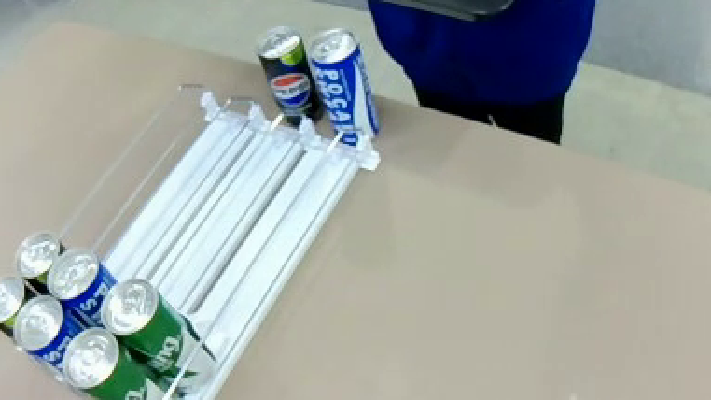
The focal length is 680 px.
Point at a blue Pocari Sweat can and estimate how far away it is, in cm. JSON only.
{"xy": [334, 51], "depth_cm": 67.5}
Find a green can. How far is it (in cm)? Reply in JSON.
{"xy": [159, 335], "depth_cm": 53.1}
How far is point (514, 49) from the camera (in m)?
0.955
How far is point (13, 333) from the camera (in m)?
0.524
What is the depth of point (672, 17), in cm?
208.5
